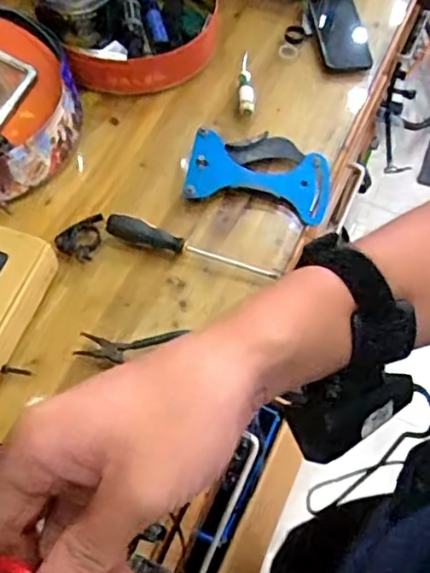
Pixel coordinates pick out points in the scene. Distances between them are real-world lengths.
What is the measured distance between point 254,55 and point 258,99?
10.6cm

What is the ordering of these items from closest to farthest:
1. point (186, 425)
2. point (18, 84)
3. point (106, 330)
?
point (186, 425)
point (106, 330)
point (18, 84)

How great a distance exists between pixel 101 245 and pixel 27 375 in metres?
0.181

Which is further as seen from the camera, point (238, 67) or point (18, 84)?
point (238, 67)

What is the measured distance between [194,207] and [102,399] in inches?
23.36

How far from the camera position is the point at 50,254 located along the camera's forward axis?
74.6cm

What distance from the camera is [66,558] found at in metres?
0.234

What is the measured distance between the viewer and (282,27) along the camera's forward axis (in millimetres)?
986

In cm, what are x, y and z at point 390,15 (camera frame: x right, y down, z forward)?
(38.5, -59.4, 131.2)

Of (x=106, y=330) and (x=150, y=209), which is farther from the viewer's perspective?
(x=150, y=209)

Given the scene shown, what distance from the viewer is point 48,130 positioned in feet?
2.591

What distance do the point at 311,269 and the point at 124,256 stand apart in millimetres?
518

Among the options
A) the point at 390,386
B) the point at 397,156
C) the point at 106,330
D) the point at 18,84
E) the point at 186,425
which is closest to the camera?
the point at 186,425

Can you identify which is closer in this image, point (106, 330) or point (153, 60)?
point (106, 330)

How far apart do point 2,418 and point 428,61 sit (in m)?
1.816

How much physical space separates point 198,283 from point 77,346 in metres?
0.164

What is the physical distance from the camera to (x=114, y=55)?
934mm

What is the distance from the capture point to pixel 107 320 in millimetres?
735

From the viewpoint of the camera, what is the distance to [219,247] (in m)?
0.813

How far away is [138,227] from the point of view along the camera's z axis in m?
0.767

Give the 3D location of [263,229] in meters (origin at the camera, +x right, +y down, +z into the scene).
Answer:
(0.064, -0.076, 0.806)

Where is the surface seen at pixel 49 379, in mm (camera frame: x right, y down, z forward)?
(-187, 105, 709)

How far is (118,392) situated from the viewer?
0.789 ft
